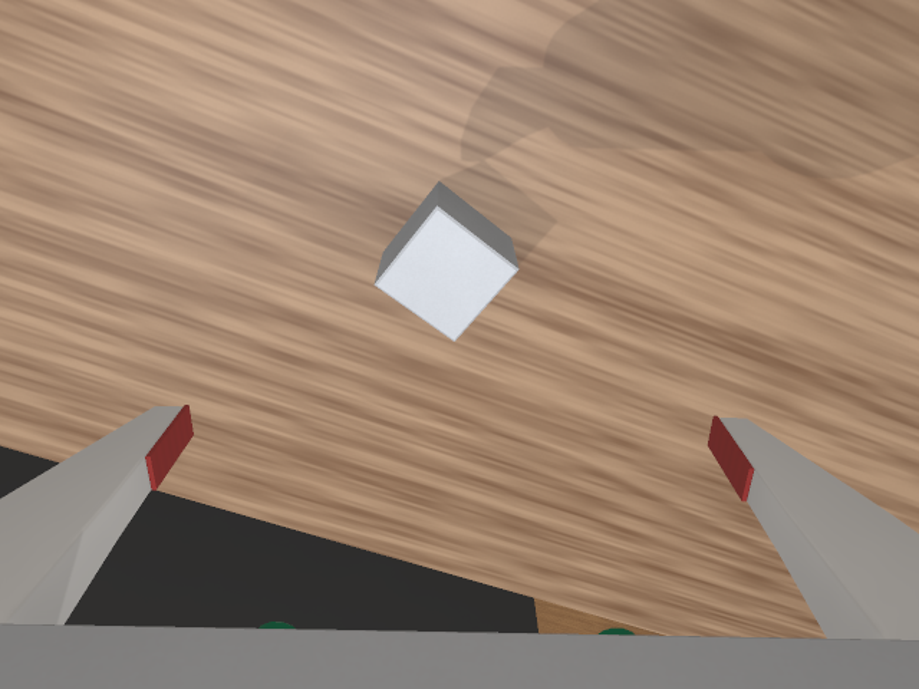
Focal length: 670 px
**Question:** My fingers need to get to the cube. Left or right, up or down, forward or back, by how much each (meters)?
**Answer:** 0.002 m left; 0.004 m up; 0.093 m forward

**Question:** how much left or right till im lined up with the spot at column 333, row 83
(a) 0.040 m left
(b) 0.040 m right
**Answer:** a

**Question:** In the wrist view, how should the gripper be shifted to sit in line with the spot at column 787, row 635?
(a) 0.169 m right; 0.208 m up
(b) 0.169 m left; 0.208 m up
(c) 0.169 m right; 0.208 m down
(d) 0.169 m left; 0.208 m down
**Answer:** c

**Question:** Gripper needs to go left or right to reach the spot at column 649, row 419?
(a) left
(b) right
**Answer:** b

